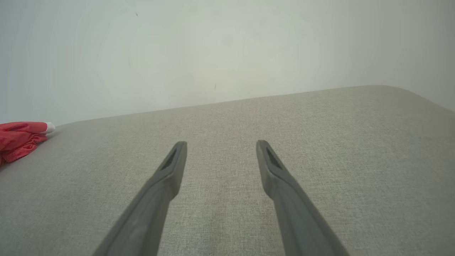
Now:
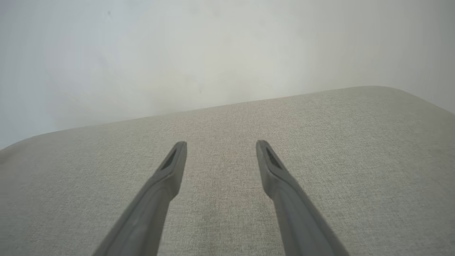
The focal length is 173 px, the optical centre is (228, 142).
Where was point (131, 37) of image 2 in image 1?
[155, 36]
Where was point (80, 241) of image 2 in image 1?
[124, 199]
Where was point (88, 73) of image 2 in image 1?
[114, 68]
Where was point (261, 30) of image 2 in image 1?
[274, 32]
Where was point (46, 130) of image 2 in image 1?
[71, 120]
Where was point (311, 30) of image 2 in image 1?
[321, 32]
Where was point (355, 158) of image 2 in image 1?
[353, 142]
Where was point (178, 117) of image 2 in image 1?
[197, 109]
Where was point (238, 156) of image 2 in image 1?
[253, 139]
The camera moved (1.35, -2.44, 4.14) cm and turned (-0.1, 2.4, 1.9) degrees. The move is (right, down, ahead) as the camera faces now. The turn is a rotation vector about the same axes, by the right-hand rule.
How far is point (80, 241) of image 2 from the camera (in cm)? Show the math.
In image 1: (124, 199)
Lens distortion: too large to triangulate
Estimated depth ≈ 16.6 cm
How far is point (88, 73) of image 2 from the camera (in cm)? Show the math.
In image 1: (114, 68)
Lens distortion: too large to triangulate
Estimated depth ≈ 52.7 cm
